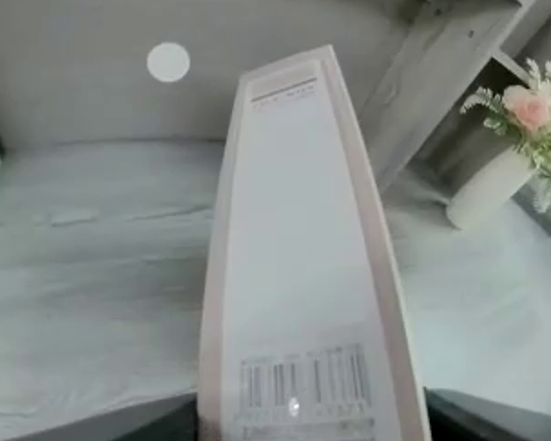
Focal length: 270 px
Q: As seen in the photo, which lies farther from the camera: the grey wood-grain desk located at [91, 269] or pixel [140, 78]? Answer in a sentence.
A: Of the grey wood-grain desk located at [91, 269] and pixel [140, 78], the one with the larger depth is pixel [140, 78].
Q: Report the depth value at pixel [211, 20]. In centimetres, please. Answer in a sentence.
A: From the lens, pixel [211, 20] is about 28.2 cm away.
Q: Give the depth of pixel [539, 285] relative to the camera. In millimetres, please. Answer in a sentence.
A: The range from the camera to pixel [539, 285] is 447 mm.
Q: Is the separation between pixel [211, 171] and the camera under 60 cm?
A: yes
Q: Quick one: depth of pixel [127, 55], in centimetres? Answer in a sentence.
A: The range from the camera to pixel [127, 55] is 28.7 cm.
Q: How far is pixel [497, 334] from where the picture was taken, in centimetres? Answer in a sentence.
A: The camera sees pixel [497, 334] at a depth of 32.8 cm.
